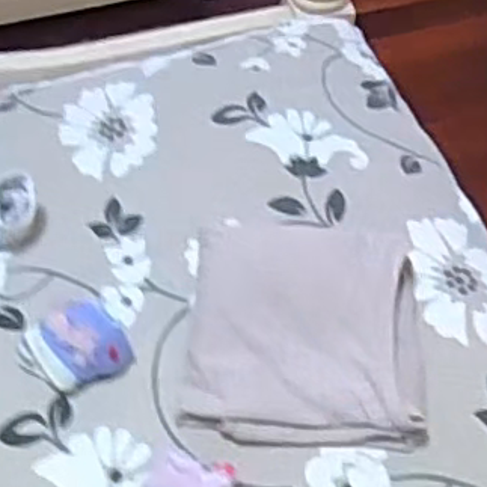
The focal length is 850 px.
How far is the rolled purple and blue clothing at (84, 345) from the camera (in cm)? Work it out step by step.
Endpoints: (31, 370), (121, 322)
Real span ≈ 9.1 cm
Span in pixels = sqrt((121 - 31)^2 + (370 - 322)^2) = 102 px
Distance = focal length * real span / span in pixels = 850 * 9.1 / 102 = 75.8 cm
